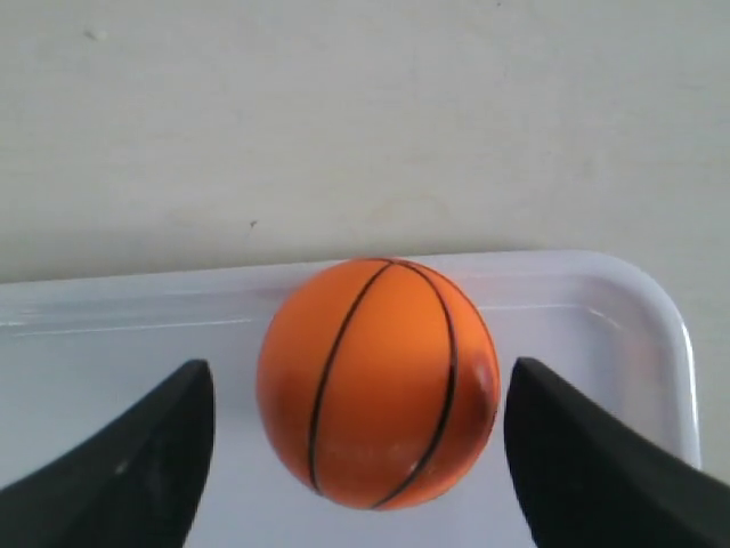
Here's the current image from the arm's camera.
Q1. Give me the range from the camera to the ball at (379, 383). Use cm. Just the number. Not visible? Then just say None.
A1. 11.2

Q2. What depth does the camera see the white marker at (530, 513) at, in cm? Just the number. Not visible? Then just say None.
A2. None

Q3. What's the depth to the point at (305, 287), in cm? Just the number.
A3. 13.0

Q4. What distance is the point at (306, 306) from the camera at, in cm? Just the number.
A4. 12.3

